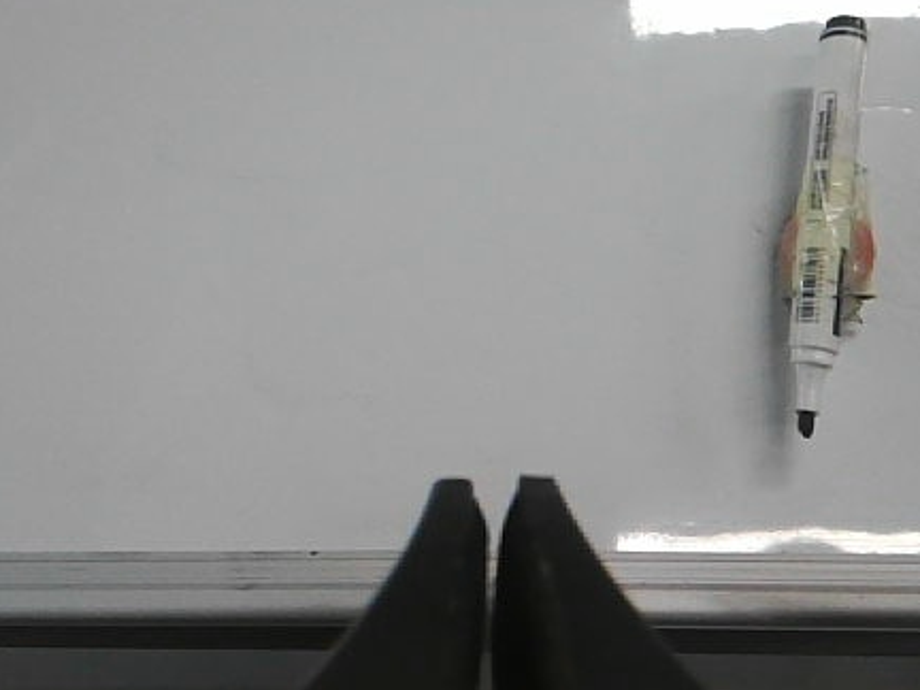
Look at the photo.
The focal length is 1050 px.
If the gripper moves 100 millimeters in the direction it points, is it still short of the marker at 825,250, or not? Yes
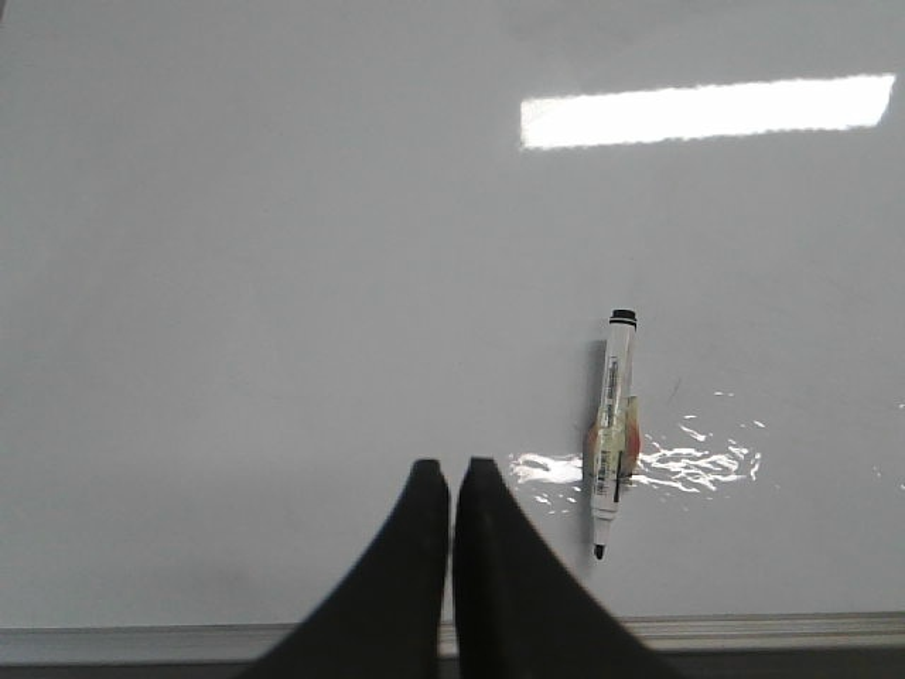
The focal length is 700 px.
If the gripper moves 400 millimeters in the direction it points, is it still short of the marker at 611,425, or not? No
